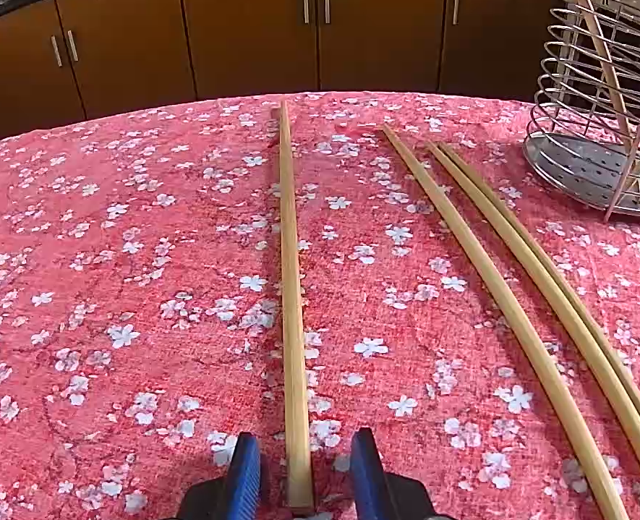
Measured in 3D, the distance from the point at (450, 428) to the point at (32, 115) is 156.7 centimeters.
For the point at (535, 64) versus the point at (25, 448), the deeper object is the point at (535, 64).
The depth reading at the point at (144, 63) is 117.8 centimeters.
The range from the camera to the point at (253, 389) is 13.7 centimeters.
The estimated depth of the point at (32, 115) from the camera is 120.9 centimeters.
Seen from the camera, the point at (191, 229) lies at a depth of 20.1 centimeters.
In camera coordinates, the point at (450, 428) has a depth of 12.5 centimeters.
